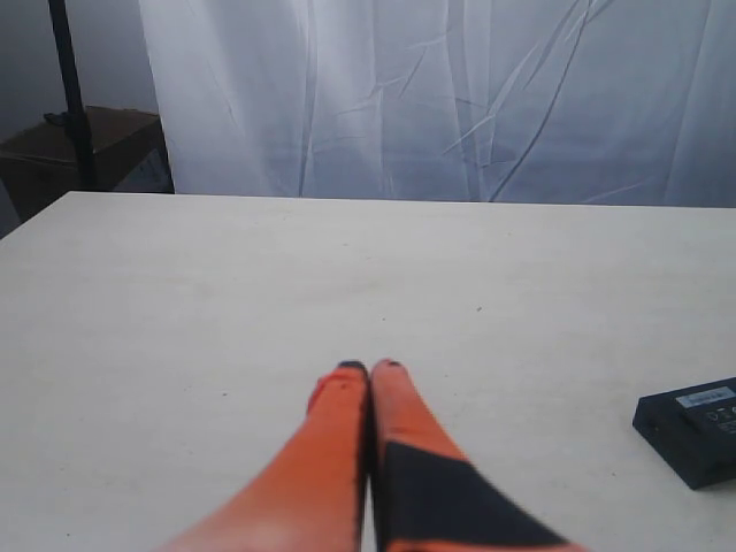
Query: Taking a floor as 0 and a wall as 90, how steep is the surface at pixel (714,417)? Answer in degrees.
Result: 4°
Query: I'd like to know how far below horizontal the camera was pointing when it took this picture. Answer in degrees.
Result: 31°
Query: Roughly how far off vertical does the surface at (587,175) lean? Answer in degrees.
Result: 2°
